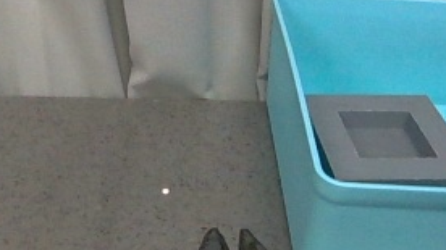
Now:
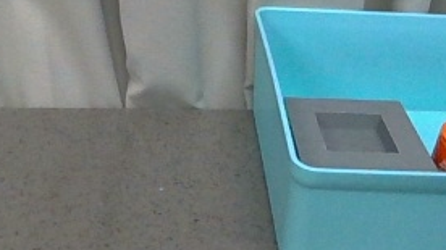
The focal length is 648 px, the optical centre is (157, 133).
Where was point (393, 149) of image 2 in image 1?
[424, 153]
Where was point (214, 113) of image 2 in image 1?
[224, 105]
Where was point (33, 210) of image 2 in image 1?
[24, 214]
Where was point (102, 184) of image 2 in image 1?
[101, 185]
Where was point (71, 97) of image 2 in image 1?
[69, 85]
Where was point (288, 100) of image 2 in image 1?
[309, 98]
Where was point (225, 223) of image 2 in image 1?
[236, 232]
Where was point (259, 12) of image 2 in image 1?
out of view
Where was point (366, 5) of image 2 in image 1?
out of view
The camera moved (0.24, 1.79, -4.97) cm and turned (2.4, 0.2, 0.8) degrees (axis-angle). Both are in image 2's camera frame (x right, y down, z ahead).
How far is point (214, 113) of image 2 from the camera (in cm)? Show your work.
Same point in image 1: (224, 105)
Lens distortion: small
Corrected for the turn = (224, 105) rotated by (-2.4, -0.2, -0.8) degrees = (221, 131)
Shift in y = 131 − 113 = 18 px
Pixels from centre = 131 − 133 = -2 px
Depth = (focal length × move down − pixels from centre × move ahead) ÷ shift = (648 × 1.79 − (-2) × (-4.97)) ÷ 18 = (1159.92 − 9.94) ÷ 18 = 1149.98 ÷ 18 = 63.9 cm
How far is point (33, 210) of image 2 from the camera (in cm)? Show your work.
Same point in image 1: (24, 214)
Lens distortion: small
Corrected for the turn = (24, 214) rotated by (-2.4, -0.2, -0.8) degrees = (22, 244)
Shift in y = 244 − 210 = 34 px
Pixels from centre = 244 − 133 = 111 px
Depth = (focal length × move down − pixels from centre × move ahead) ÷ shift = (648 × 1.79 − 111 × (-4.97)) ÷ 34 = (1159.92 − (-551.67)) ÷ 34 = 1711.59 ÷ 34 = 50.3 cm
